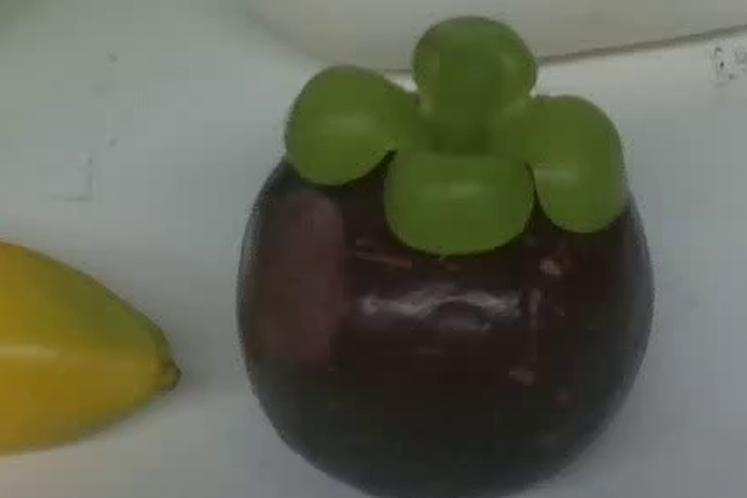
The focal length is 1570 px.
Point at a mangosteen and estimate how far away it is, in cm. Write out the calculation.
Pixel: (443, 257)
Edges: (391, 80), (492, 497)
Size in the image = √((492 - 391)² + (497 - 80)²) = 429 px
Real size ≈ 6.3 cm
Distance from the camera = focal length · real size / size in the image = 1570 · 6.3 / 429 = 23.1 cm
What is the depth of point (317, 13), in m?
0.310
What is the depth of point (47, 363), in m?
0.247
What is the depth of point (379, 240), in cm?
22.1
